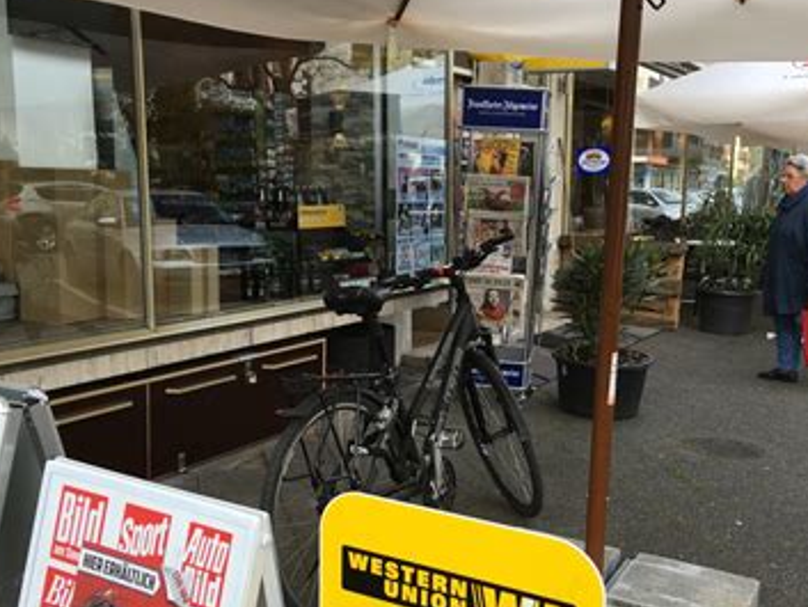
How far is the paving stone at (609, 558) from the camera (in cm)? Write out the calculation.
Edge pixels: (568, 538), (608, 581)
Actual size ≈ 23.6 cm
Size in pixels = sqrt((608 - 568)^2 + (581 - 538)^2) = 59 px
Focal length ≈ 860 px
Depth = focal length * actual size / size in pixels = 860 * 23.6 / 59 = 344.0 cm
